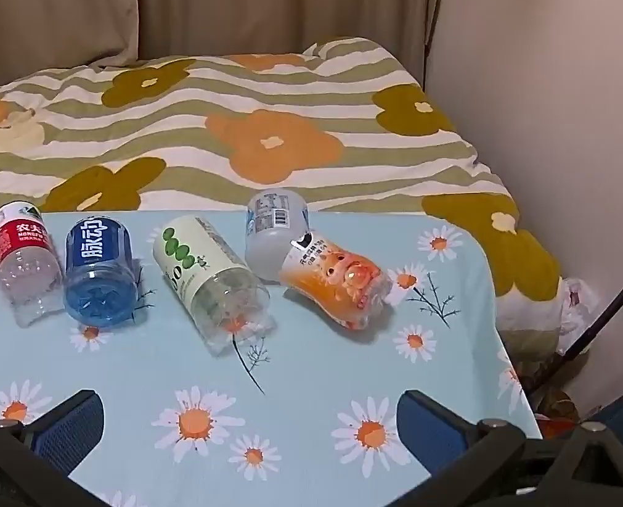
the surface at (405,140) rearward offset from the surface at (456,397) - 628 mm
closer to viewer the surface at (471,31) vs the surface at (363,177) - The surface at (363,177)
more distant: the surface at (202,280) or the surface at (119,83) - The surface at (119,83)
the surface at (442,440) z distance from camera - 108 mm
